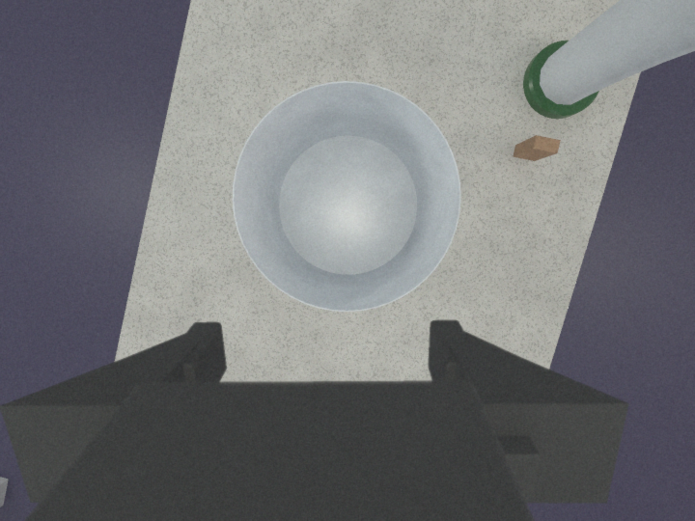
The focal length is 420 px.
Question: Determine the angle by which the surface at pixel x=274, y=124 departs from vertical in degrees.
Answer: 5 deg

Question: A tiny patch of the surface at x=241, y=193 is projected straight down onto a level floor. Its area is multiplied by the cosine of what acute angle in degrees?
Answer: 85 deg

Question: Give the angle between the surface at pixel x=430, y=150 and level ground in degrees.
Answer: 85 deg

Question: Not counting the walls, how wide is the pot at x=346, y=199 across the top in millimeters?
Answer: 207 mm

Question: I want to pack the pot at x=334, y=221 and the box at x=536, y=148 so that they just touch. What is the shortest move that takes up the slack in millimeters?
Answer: 126 mm

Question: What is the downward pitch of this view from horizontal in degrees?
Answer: 85 deg

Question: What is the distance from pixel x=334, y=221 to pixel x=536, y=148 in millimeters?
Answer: 254 mm

